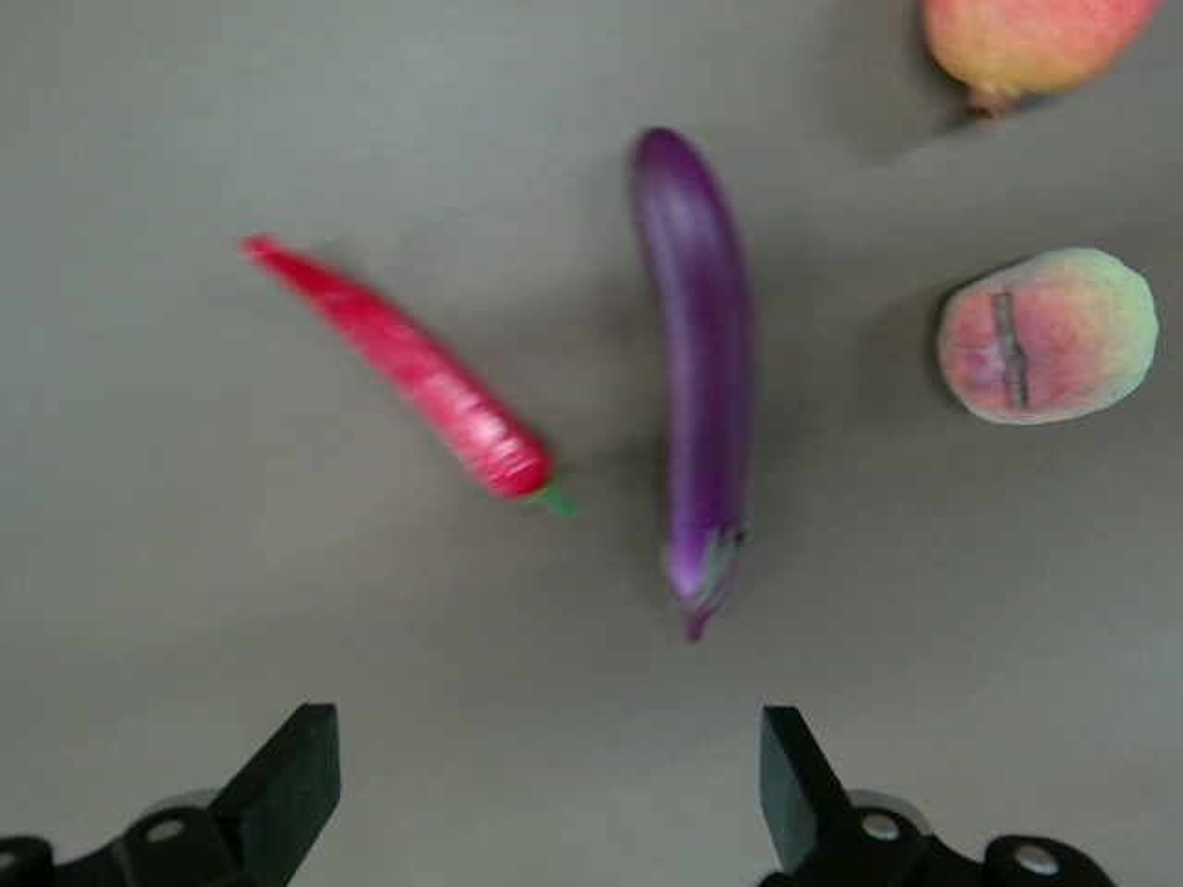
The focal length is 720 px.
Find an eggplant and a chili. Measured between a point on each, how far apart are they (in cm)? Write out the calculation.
Eggplant: at (694, 370), depth ≈ 31.5 cm
Chili: at (409, 370), depth ≈ 32.3 cm
Gap across the image ≈ 12.7 cm
Depth gap = 32.3 − 31.5 = 0.8 cm
Distance = √(gap across the image² + depth gap²) = √(12.7² + 0.8²) = 12.7 cm
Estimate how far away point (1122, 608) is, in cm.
40.9
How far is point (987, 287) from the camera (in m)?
0.31
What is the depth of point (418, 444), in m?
0.35
